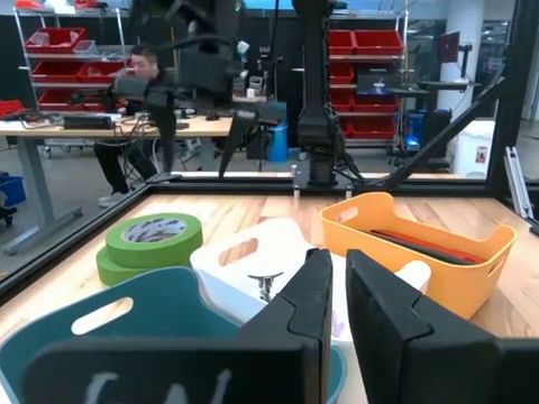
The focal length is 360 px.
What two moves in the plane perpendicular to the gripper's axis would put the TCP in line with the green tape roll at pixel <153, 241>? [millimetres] The sideways and vertical offset from the gripper's axis to the green tape roll at pixel <153, 241> is 202 mm left and 140 mm down.
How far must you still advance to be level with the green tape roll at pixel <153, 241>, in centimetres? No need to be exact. The green tape roll at pixel <153, 241>: 31 cm.
